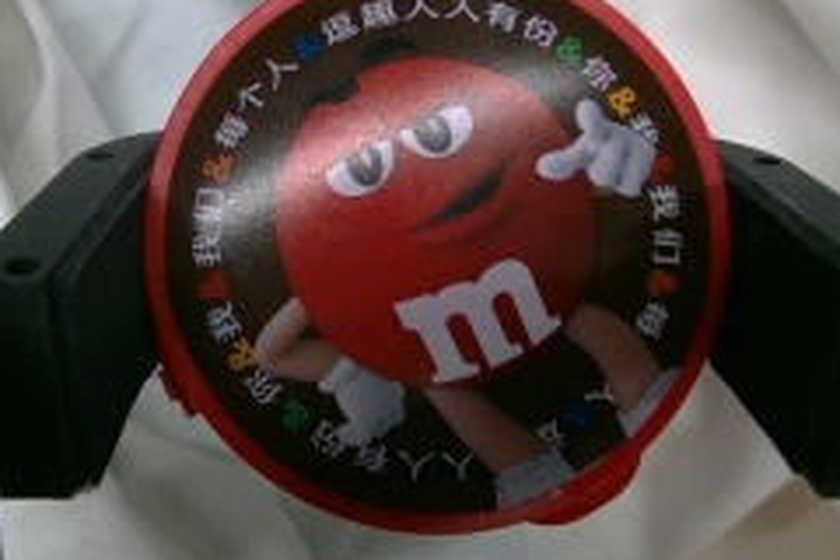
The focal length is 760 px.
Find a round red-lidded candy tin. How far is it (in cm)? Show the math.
Position in the image: (439, 246)
Opposite edges: (145, 239), (726, 239)
Span in the image = 726 - 145 = 581 px
Actual span ≈ 5.7 cm
Depth = focal length * actual span / span in the image = 760 * 5.7 / 581 = 7.5 cm
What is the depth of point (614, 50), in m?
0.073
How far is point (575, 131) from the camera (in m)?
0.073
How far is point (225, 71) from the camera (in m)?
0.073
